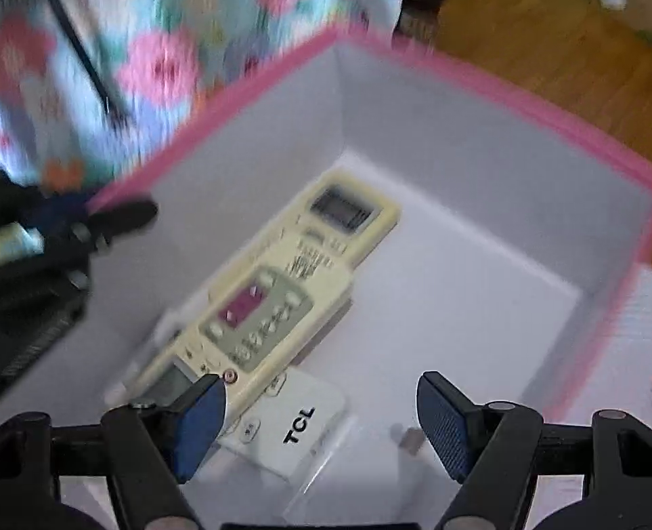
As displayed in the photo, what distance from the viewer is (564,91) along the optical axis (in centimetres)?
145.7

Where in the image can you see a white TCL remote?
[299,427]

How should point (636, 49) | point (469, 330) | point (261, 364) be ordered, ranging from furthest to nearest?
point (636, 49) > point (469, 330) > point (261, 364)

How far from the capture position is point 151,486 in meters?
0.07

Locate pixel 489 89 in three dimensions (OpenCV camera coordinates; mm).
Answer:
(84, -89, 238)

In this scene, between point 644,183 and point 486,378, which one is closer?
point 644,183

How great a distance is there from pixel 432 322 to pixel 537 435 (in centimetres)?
21.5

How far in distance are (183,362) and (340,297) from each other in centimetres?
9.4

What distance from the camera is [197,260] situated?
1.056 feet

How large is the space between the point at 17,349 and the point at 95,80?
76.9cm

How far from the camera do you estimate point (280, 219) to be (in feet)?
1.08

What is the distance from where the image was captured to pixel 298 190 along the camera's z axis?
0.37 meters

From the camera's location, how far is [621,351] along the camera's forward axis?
10.52 inches

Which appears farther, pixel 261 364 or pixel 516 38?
pixel 516 38

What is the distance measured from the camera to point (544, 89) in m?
1.47

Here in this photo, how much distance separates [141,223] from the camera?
0.787ft

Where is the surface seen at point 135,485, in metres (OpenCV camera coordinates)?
(-0.028, 0.032, 0.066)

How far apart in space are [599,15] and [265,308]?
2130 mm
